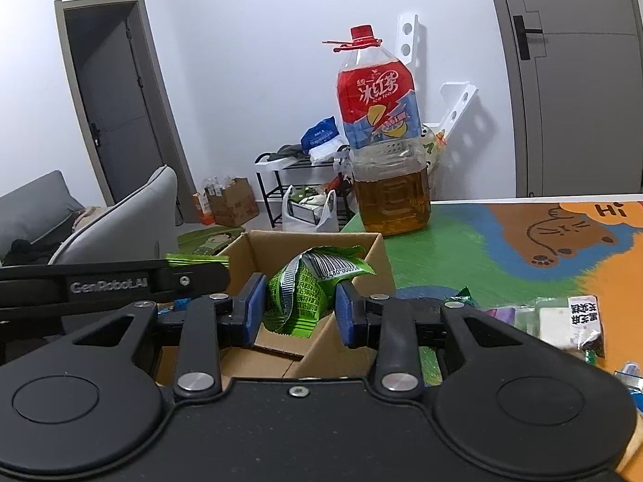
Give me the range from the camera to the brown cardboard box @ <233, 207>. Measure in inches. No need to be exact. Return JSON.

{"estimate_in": 101}

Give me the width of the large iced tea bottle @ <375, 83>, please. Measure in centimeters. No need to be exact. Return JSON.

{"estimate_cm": 10}

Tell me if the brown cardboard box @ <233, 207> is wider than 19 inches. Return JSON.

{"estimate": false}

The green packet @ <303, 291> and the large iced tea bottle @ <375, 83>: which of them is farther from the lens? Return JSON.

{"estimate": "large iced tea bottle"}

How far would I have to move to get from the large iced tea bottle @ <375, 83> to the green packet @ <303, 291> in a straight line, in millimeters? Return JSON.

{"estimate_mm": 353}

